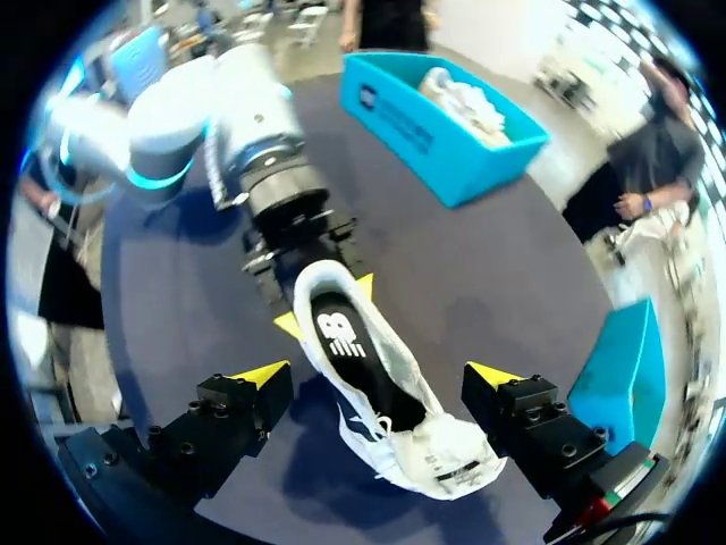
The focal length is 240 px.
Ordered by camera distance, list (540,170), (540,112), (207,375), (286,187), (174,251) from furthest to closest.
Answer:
(540,112)
(540,170)
(174,251)
(207,375)
(286,187)

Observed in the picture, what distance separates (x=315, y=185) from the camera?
0.556ft

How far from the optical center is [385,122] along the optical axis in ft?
1.227

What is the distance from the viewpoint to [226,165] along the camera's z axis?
189mm

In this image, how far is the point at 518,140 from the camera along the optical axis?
16.08 inches

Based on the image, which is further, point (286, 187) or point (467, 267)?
point (467, 267)

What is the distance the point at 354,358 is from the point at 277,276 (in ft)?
0.478

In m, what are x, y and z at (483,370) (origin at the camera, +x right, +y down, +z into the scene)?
(0.049, 0.043, 0.099)

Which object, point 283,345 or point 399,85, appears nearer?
point 283,345

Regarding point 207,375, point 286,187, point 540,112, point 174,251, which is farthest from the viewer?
point 540,112

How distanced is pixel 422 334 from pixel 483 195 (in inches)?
11.72

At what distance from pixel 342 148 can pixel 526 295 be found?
42.2cm

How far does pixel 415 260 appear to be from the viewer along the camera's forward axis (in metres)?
0.334

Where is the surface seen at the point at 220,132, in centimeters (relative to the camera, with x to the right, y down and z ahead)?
(-16.5, -15.3, 17.3)

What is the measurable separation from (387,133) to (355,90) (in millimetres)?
130

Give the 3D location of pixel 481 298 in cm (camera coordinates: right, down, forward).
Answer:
(15.3, 2.8, 33.3)

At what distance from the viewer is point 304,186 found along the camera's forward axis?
16.4cm

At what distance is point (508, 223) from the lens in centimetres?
40.0

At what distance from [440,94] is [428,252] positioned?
37.8 cm

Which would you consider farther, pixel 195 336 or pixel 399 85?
pixel 399 85

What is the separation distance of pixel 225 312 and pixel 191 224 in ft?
0.565

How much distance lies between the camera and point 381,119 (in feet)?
1.236

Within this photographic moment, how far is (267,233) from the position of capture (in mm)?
193
